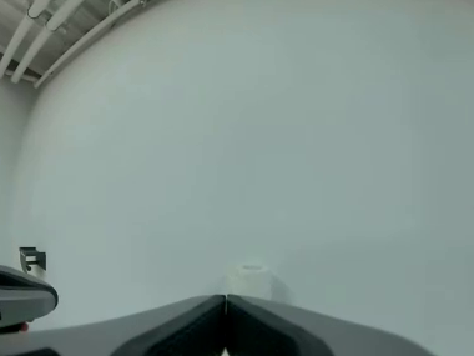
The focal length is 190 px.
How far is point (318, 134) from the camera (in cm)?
37.4
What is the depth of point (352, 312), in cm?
30.3
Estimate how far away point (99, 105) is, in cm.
69.6
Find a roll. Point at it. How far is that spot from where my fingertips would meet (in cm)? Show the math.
Where the fingertips would meet: at (214, 291), depth ≈ 10.7 cm
Roll: at (251, 277), depth ≈ 37.6 cm
Ahead = object depth − fingertip depth = 37.6 − 10.7 = 26.9 cm
Right of the fingertips ≈ 5.9 cm
Down from the fingertips ≈ 10.5 cm
Distance = √(ahead² + right² + down²) = √(26.9² + 5.9² + 10.5²) = 29.5 cm
